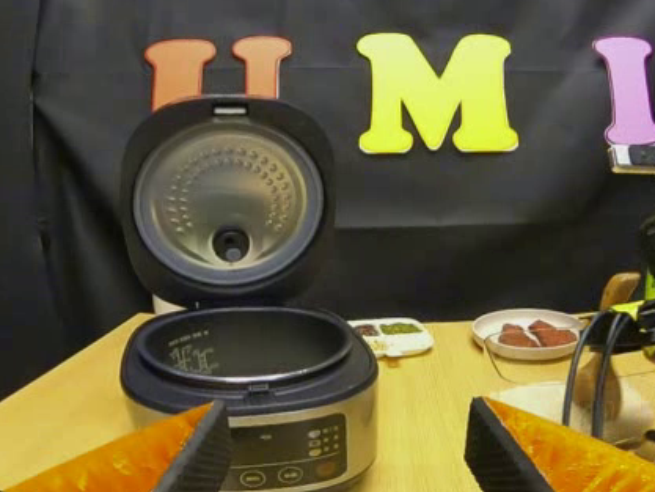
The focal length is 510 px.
- How far from the camera would you say the spot at pixel 489,310 is, in mm?
= 1061
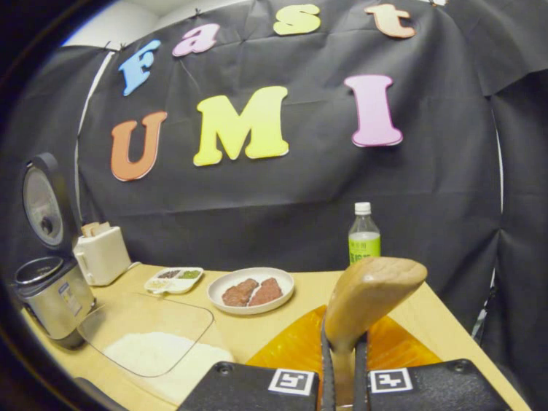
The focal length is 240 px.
- How far from the camera would you say the spot at pixel 402,120 is, in mm?
= 612
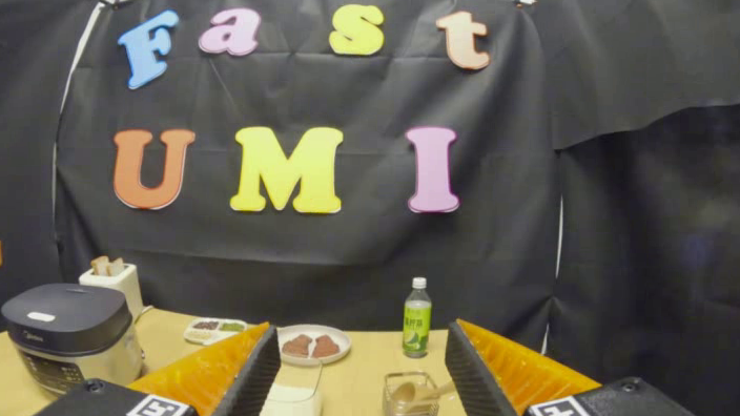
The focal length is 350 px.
- How far from the camera would you say the spot at pixel 440,46 is, in mm?
= 1052
